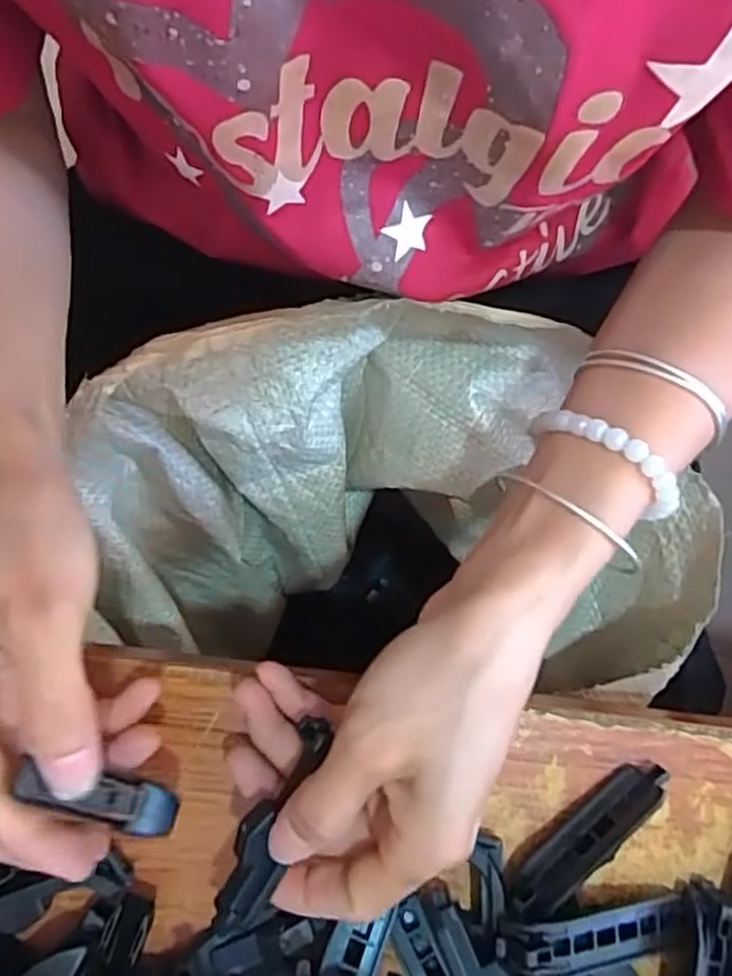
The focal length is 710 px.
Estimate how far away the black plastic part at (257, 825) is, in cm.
23.9
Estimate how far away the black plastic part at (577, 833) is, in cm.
25.9
